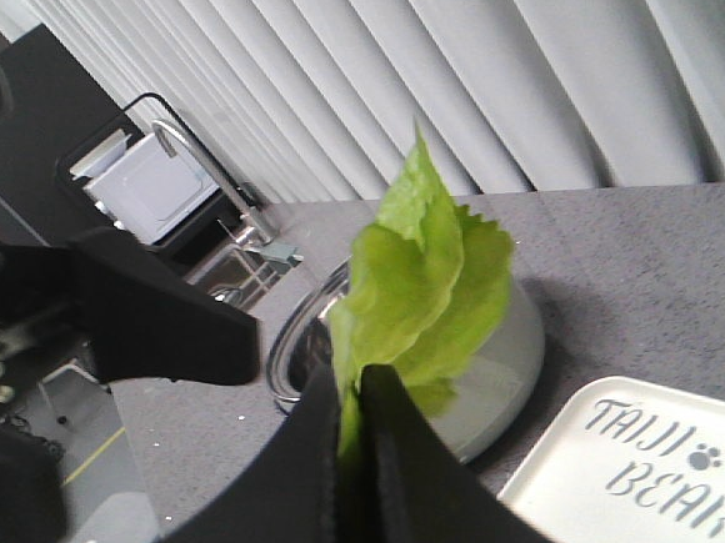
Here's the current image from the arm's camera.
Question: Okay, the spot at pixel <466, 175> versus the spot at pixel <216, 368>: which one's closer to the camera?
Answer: the spot at pixel <216, 368>

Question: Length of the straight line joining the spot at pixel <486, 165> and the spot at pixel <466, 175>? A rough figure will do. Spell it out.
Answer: nine centimetres

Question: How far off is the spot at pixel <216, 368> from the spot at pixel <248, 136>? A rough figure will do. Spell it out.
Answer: one hundred thirty-five centimetres

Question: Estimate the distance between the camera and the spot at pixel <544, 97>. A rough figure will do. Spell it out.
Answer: seventy-two centimetres

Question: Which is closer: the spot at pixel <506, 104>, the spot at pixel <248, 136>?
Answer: the spot at pixel <506, 104>

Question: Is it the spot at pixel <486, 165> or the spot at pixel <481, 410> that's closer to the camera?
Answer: the spot at pixel <481, 410>

